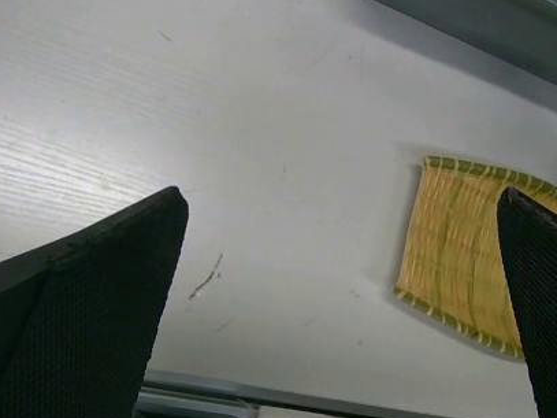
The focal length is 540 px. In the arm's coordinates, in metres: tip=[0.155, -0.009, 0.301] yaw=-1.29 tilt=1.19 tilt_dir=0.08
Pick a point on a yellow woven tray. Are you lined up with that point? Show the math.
Yellow woven tray: pixel (452, 278)
Going straight down, the gripper lands at: (183, 245)
Offset right in the picture: about 0.232 m
Offset up in the picture: about -0.023 m
Picture right, in the arm's axes = (cos(yaw), sin(yaw)) = (cos(-1.29), sin(-1.29)) = (0.277, -0.961)
Picture up, in the arm's axes = (-sin(yaw), cos(yaw)) = (0.961, 0.277)
Move = offset right * picture right + offset up * picture up = 0.232 * (0.277, -0.961) + (-0.023) * (0.961, 0.277) = (0.042, -0.229) m
New position = tip + move = (0.155, -0.009) + (0.042, -0.229) = (0.197, -0.238) m
Distance to move = sqrt(0.042^2 + (-0.229)^2) = 0.233 m
Lined up (within 0.02 m)? 0.233 >= 0.02, so no
